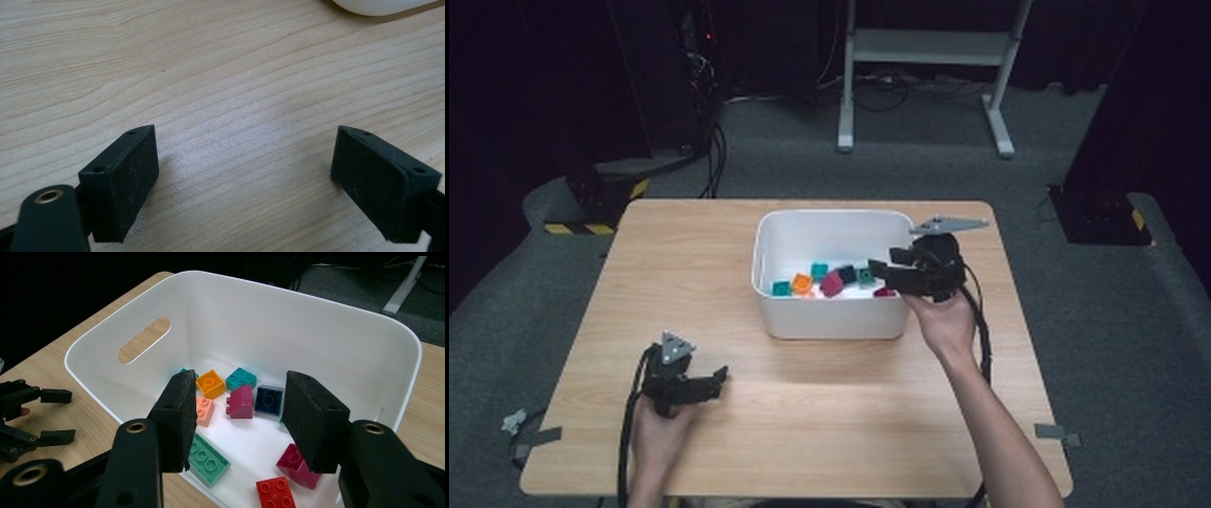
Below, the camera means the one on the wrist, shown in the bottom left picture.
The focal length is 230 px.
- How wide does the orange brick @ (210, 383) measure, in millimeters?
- 33 millimeters.
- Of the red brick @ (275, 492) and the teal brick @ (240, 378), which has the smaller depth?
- The red brick.
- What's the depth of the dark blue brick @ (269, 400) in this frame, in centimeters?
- 29.1 centimeters.
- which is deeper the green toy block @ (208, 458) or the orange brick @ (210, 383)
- The orange brick.
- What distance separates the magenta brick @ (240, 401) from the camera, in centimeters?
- 28.1 centimeters.
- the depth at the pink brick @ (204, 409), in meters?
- 0.291 meters.
